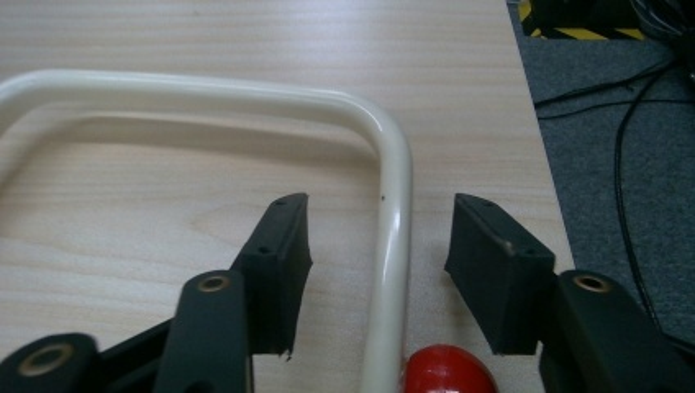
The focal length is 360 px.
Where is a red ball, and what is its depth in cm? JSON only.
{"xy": [446, 372], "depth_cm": 8.4}
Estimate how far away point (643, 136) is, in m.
0.927
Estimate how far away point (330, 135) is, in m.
0.145
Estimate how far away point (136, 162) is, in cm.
14.3
